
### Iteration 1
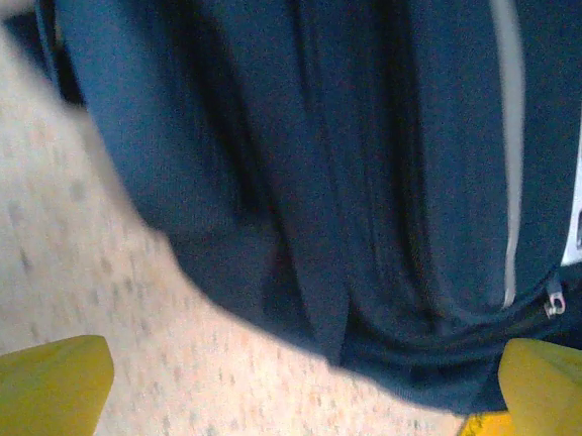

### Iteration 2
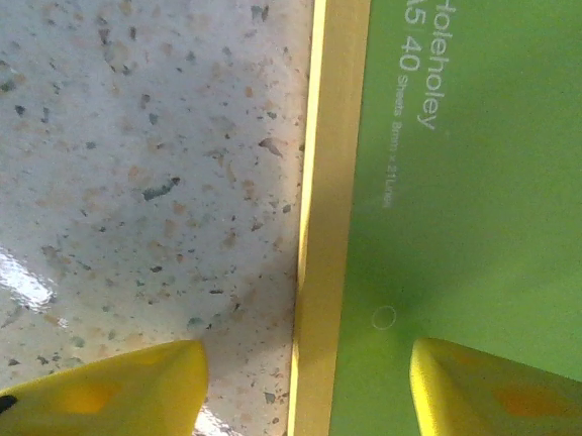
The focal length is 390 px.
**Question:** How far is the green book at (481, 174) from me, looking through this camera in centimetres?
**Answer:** 9.3

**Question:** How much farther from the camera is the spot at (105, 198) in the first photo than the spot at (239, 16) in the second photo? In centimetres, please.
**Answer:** 6.2

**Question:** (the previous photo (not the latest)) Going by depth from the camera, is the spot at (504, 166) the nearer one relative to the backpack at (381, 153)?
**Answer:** Nope

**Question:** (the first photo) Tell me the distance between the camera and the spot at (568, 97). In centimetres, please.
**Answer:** 21.0

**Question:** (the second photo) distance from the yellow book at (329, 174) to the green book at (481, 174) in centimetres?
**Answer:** 3.8

